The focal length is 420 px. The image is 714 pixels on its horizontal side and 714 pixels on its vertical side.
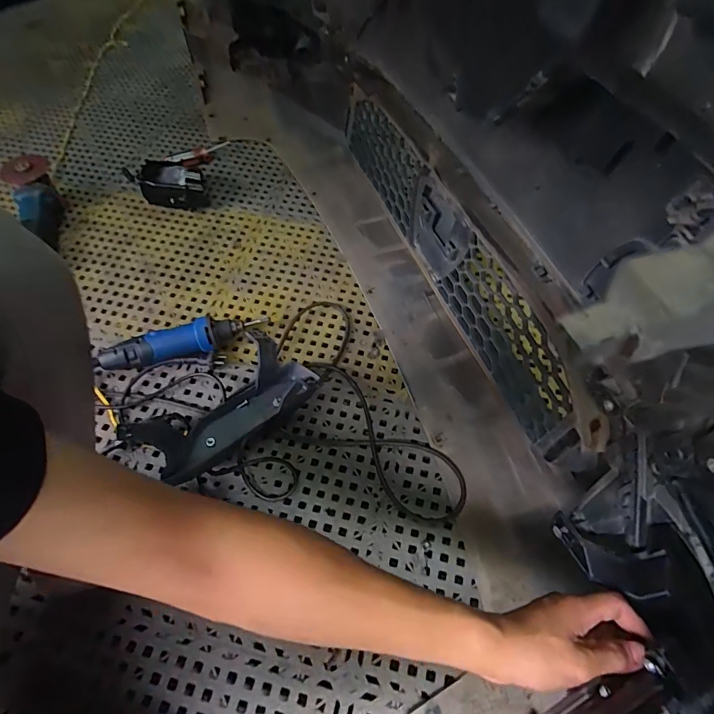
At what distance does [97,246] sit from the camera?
885 millimetres

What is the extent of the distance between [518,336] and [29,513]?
1.852 feet

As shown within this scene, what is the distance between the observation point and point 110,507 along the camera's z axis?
9.22 inches

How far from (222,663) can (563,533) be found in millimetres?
435

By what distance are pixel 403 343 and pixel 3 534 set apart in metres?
0.626

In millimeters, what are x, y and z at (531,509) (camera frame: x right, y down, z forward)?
(255, 223, 615)

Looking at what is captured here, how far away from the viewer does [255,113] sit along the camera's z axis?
1.057m

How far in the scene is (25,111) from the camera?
3.841ft

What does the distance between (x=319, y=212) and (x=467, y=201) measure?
1.326 ft

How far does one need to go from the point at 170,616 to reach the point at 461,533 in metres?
0.403

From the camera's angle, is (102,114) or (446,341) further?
(102,114)

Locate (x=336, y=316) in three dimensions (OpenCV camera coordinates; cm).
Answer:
(-4.0, -7.6, 79.3)

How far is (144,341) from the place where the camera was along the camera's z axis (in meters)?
0.709

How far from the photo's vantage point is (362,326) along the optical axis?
0.786m

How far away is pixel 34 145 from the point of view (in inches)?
44.42

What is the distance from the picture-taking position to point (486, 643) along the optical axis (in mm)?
350

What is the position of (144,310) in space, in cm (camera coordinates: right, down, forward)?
(-40.3, -8.8, 79.4)

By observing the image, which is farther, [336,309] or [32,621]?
[336,309]

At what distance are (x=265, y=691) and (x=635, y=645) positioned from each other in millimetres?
408

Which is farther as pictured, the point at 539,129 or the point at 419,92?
the point at 419,92

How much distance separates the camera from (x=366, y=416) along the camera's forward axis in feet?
2.276

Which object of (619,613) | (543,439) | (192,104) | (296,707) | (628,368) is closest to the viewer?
(619,613)

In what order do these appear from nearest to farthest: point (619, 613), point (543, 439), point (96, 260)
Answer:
point (619, 613) < point (543, 439) < point (96, 260)
